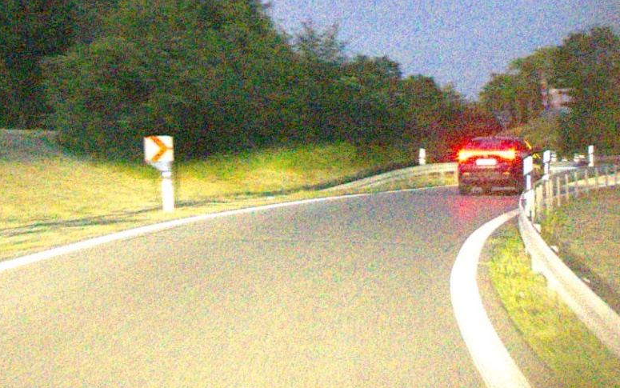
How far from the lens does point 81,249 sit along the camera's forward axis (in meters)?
18.8

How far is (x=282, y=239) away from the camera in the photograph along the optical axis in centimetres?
2108

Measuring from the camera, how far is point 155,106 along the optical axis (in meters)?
36.3

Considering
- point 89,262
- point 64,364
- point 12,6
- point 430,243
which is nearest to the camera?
point 64,364

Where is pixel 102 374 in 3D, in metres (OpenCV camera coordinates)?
(-1.40, 1.16, 8.71)

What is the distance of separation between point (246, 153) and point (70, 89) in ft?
22.6

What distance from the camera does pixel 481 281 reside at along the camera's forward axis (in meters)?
15.5

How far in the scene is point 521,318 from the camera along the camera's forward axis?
12308 millimetres

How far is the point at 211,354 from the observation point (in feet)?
32.0

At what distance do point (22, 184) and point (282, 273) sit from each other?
15489mm

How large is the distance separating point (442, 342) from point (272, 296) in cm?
328

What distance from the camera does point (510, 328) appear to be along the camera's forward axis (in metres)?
11.5

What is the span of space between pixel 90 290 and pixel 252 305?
6.91ft

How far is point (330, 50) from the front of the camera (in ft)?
215

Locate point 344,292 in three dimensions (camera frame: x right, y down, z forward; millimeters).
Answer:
(365, 1009, 13970)

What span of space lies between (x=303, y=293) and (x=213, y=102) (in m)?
27.4

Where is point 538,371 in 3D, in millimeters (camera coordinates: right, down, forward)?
(1608, 1196, 9292)

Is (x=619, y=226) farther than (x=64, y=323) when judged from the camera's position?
Yes

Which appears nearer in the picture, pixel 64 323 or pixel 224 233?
pixel 64 323

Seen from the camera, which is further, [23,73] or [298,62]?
[298,62]

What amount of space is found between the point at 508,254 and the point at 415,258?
1313mm

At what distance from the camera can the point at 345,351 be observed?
32.7ft

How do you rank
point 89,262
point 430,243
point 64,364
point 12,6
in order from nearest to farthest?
point 64,364, point 89,262, point 430,243, point 12,6
